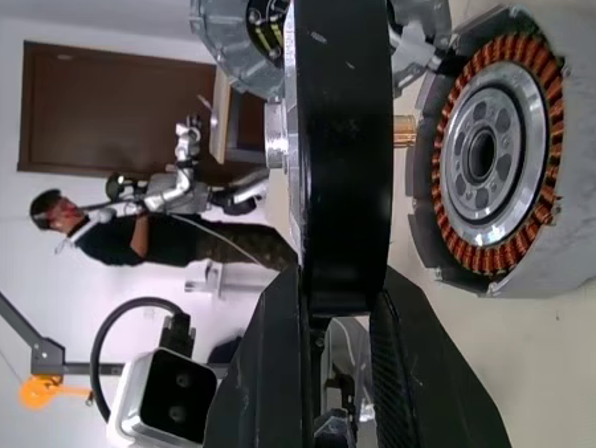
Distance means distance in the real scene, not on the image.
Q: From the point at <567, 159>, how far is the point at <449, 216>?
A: It's about 64mm.
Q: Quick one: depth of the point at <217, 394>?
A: The camera is 72mm from the point at <217, 394>.
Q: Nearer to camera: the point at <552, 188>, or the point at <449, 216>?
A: Should be the point at <552, 188>.
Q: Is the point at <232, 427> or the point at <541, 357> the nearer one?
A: The point at <232, 427>, I think.
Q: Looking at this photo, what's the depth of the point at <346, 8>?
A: Around 79mm.
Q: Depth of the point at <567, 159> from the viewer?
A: Estimated at 135mm.
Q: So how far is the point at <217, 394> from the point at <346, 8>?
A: Estimated: 60mm.
